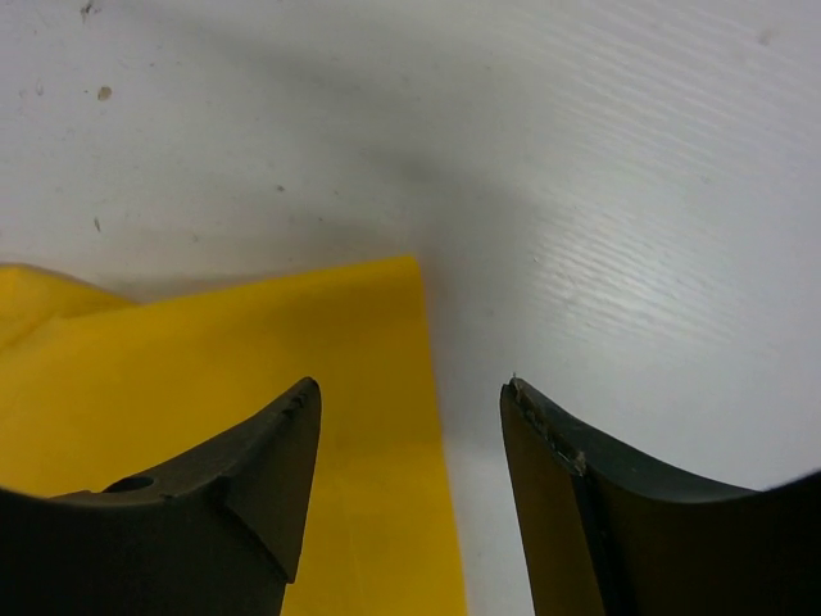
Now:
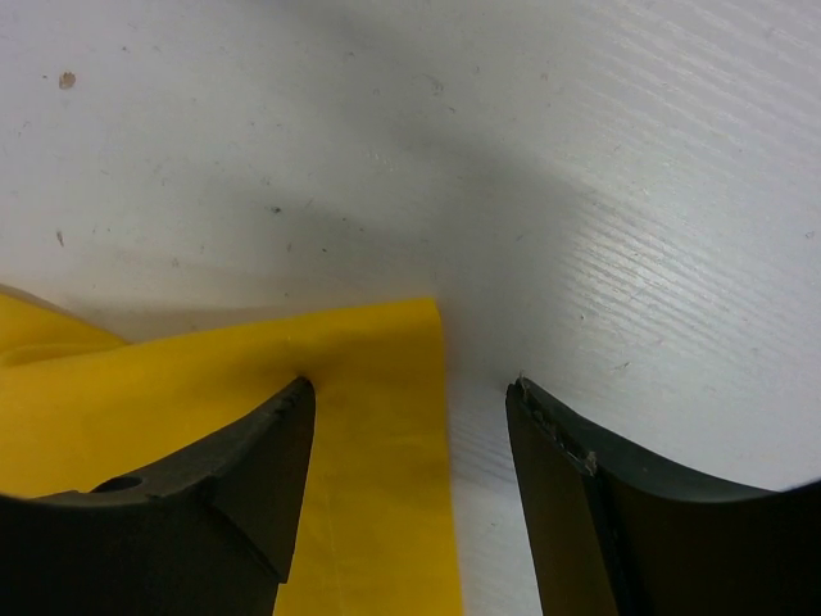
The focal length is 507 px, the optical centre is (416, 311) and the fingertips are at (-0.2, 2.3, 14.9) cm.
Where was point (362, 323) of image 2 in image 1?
[355, 278]
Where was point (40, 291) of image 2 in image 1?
[77, 272]
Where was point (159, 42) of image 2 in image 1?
[180, 59]
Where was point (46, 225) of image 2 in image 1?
[85, 213]
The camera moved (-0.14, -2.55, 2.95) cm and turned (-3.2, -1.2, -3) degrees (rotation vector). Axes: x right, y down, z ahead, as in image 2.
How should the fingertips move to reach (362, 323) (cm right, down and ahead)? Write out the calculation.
Match in image 1: (355, 278)
Lens distortion: small
Without the rotation = (355, 278) rotated by (3.2, 1.2, 3) degrees = (368, 247)
Shift in y = 247 - 323 = -76 px
Pixels from centre = 247 - 311 = -64 px
Depth = (focal length × move down - pixels from centre × move ahead) / shift = (507 × (-2.55) - (-64) × 2.95) / (-76) = (-1292.85 - (-188.8)) / (-76) = -1104.05 / (-76) = 14.5 cm
Right of the camera = (x - centre x) × depth / focal length = (362 - 416) × 14.5 / 507 = -1.5 cm
Down from the camera = (y - centre y) × depth / focal length = (323 - 311) × 14.5 / 507 = 0.3 cm
Offset = (right, down, depth) - fingertips = (-1.5, 0.3, 14.5) - (-0.2, 2.3, 14.9) = (-1.3, -2.0, -0.4) cm
Between the fingers? maybe
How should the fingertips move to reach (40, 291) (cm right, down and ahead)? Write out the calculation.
Match in image 1: (77, 272)
Lens distortion: small
Without the rotation = (77, 272) rotated by (3.2, 1.2, 3) degrees = (93, 227)
Shift in y = 227 - 291 = -64 px
Pixels from centre = 227 - 311 = -84 px
Depth = (focal length × move down - pixels from centre × move ahead) / shift = (507 × (-2.55) - (-84) × 2.95) / (-64) = (-1292.85 - (-247.8)) / (-64) = -1045.05 / (-64) = 16.3 cm
Right of the camera ≈ -12.3 cm
Down from the camera ≈ -0.6 cm
Offset = (right, down, depth) - fingertips = (-12.3, -0.6, 16.3) - (-0.2, 2.3, 14.9) = (-12.1, -2.9, 1.4) cm
Between the fingers? no
